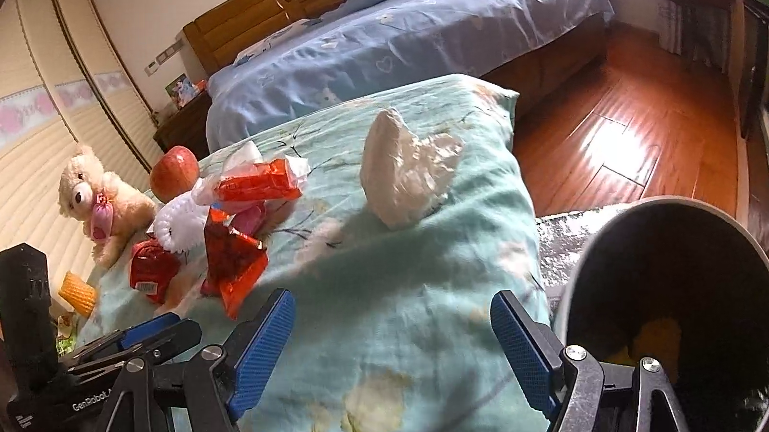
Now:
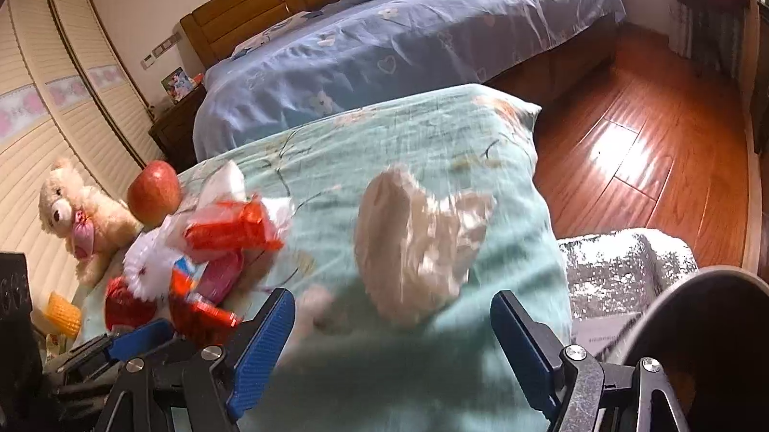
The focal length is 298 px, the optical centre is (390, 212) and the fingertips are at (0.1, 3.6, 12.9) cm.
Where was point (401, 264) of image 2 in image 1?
[395, 179]
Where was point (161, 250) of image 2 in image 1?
[191, 208]
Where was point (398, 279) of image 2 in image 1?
[392, 187]
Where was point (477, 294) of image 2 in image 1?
[454, 207]
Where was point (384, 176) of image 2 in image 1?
[382, 114]
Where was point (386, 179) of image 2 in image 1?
[383, 115]
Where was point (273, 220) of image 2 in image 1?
[295, 172]
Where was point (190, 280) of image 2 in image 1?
[225, 216]
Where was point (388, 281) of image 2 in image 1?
[385, 189]
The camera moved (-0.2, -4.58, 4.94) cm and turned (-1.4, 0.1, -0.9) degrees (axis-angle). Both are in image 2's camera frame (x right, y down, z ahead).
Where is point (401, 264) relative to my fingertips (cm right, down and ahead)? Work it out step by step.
Match in image 1: (395, 179)
Lens distortion: small
With the camera's turn undone = (395, 179) rotated by (1.4, -0.1, 0.9) degrees = (395, 172)
Parallax in y = 172 - 264 = -92 px
Pixels from centre = 172 - 212 = -40 px
Depth = (focal length * move down - pixels from centre * move ahead) / parallax = (298 * (-4.58) - (-40) * 4.94) / (-92) = (-1364.84 - (-197.6)) / (-92) = -1167.24 / (-92) = 12.7 cm
Right of the camera = (x - centre x) * depth / focal length = (401 - 390) * 12.7 / 298 = 0.5 cm
Down from the camera = (y - centre y) * depth / focal length = (264 - 212) * 12.7 / 298 = 2.2 cm
Offset = (right, down, depth) - fingertips = (0.5, 2.2, 12.7) - (0.1, 3.6, 12.9) = (0.4, -1.4, -0.2) cm
Between the fingers? maybe
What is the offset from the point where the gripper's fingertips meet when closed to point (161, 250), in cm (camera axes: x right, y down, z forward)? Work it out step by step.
Match in image 1: (191, 208)
Lens distortion: too large to triangulate
Depth by eye: about 19.8 cm
Right of the camera: about -19.7 cm
Down from the camera: about 3.3 cm
Offset = (right, down, depth) - fingertips = (-19.7, 3.3, 19.8) - (0.1, 3.6, 12.9) = (-19.8, -0.3, 6.9) cm
Between the fingers? no
